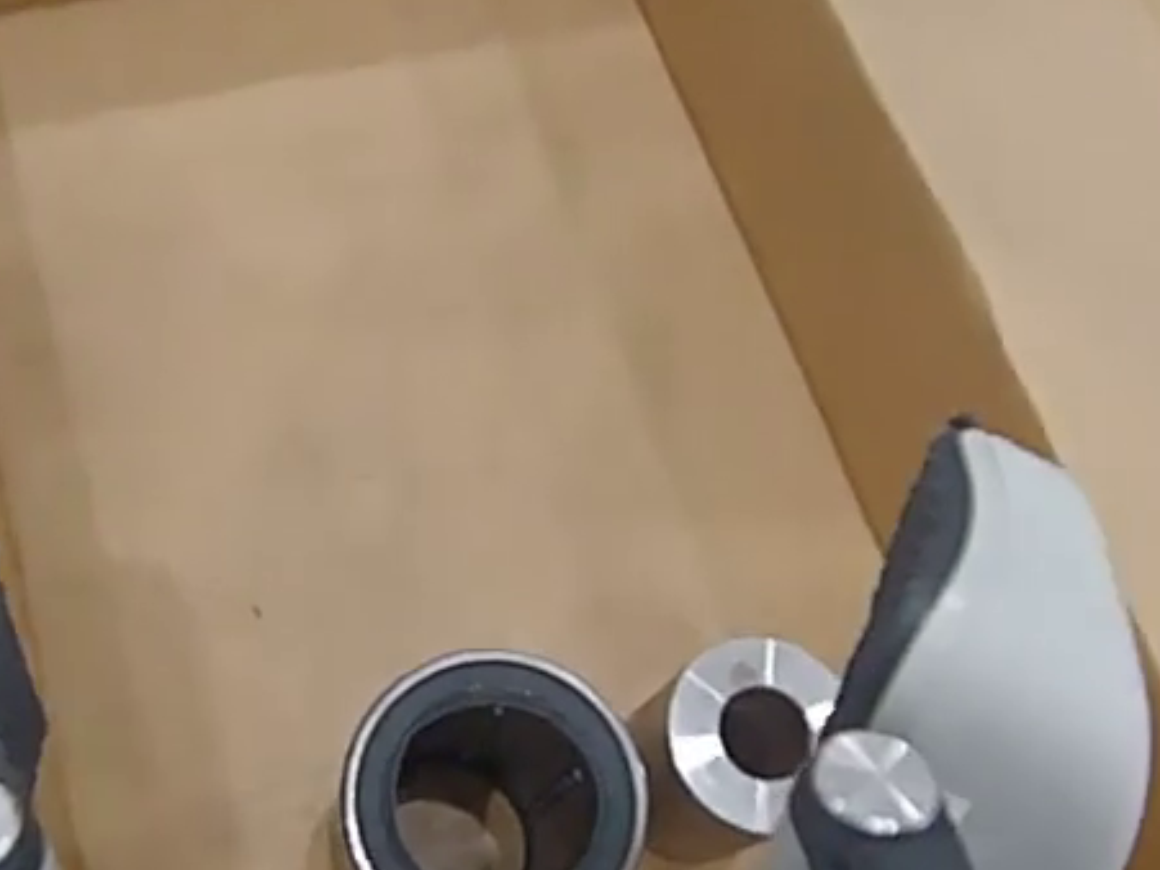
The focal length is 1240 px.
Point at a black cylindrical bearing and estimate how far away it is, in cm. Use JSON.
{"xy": [515, 763], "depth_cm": 23.7}
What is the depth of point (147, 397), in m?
0.299
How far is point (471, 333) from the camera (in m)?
0.314
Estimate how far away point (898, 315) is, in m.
0.282
